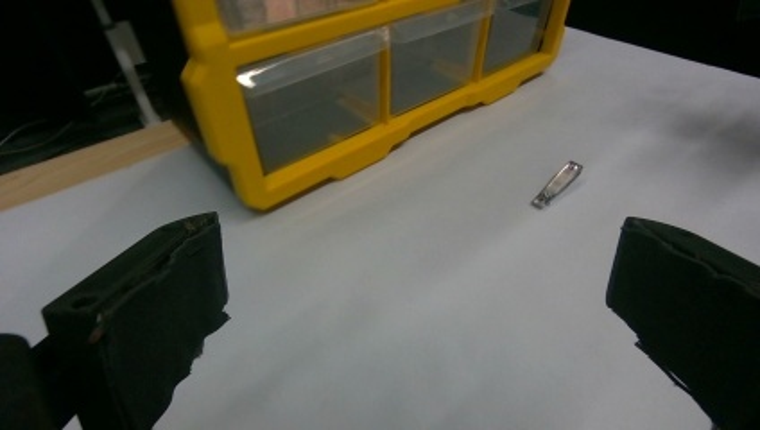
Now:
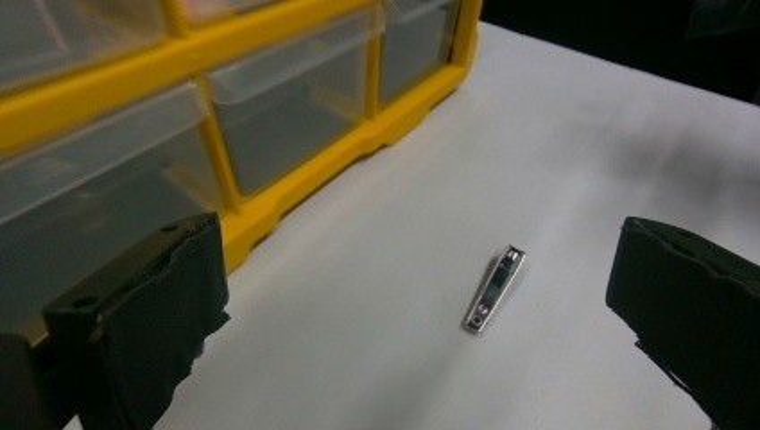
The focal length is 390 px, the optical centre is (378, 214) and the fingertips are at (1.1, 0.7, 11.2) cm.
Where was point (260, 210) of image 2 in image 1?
[399, 124]
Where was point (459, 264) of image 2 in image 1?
[532, 173]
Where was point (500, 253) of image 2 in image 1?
[563, 166]
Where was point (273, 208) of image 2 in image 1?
[407, 125]
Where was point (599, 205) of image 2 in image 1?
[652, 152]
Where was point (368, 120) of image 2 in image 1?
[473, 82]
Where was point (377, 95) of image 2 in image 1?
[482, 64]
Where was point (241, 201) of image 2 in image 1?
[389, 116]
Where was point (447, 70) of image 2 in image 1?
[536, 56]
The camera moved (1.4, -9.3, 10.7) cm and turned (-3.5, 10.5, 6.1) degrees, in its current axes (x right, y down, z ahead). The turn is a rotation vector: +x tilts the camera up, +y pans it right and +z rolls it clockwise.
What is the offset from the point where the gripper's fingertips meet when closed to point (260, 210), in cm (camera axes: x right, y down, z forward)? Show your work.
In image 1: (399, 124)
Lens distortion: small
Without the rotation = (399, 124) rotated by (3.5, -10.5, -6.1) degrees = (316, 100)
Disparity in y = 100 - 210 = -110 px
Pixels from centre = 100 - 214 = -114 px
Depth = (focal length * move down - pixels from centre * move ahead) / disparity = (390 * (-9.3) - (-114) * 10.7) / (-110) = (-3627 - (-1219.8)) / (-110) = -2407.2 / (-110) = 21.9 cm
Right of the camera = (x - centre x) * depth / focal length = (260 - 378) * 21.9 / 390 = -6.6 cm
Down from the camera = (y - centre y) * depth / focal length = (210 - 214) * 21.9 / 390 = -0.2 cm
From the fingertips = (right, down, depth) - fingertips = (-6.6, -0.2, 21.9) - (1.1, 0.7, 11.2) = (-7.7, -0.9, 10.7) cm
Is that point where the fingertips would close? no
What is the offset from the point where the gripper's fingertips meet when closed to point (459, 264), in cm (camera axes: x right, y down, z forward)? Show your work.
In image 1: (532, 173)
Lens distortion: small
Without the rotation = (532, 173) rotated by (3.5, -10.5, -6.1) degrees = (449, 140)
Disparity in y = 140 - 264 = -124 px
Pixels from centre = 140 - 214 = -74 px
Depth = (focal length * move down - pixels from centre * move ahead) / disparity = (390 * (-9.3) - (-74) * 10.7) / (-124) = (-3627 - (-791.8)) / (-124) = -2835.2 / (-124) = 22.9 cm
Right of the camera = (x - centre x) * depth / focal length = (459 - 378) * 22.9 / 390 = 4.8 cm
Down from the camera = (y - centre y) * depth / focal length = (264 - 214) * 22.9 / 390 = 2.9 cm
From the fingertips = (right, down, depth) - fingertips = (4.8, 2.9, 22.9) - (1.1, 0.7, 11.2) = (3.7, 2.2, 11.7) cm
Is that point where the fingertips would close? no
